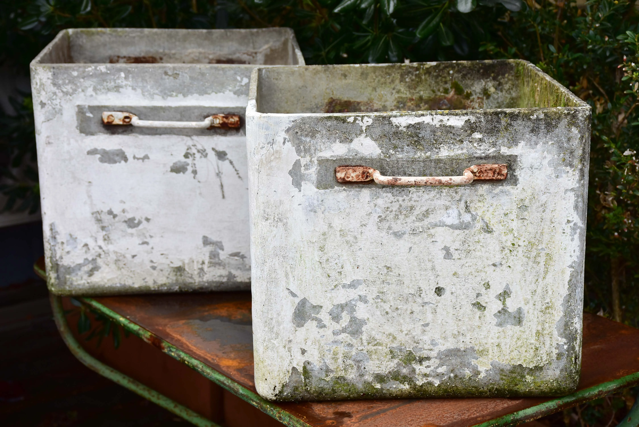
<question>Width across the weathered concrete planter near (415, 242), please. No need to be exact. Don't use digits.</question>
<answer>Forty centimetres.</answer>
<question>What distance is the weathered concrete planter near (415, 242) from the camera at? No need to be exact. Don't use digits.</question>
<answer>One hundred twenty-one centimetres.</answer>
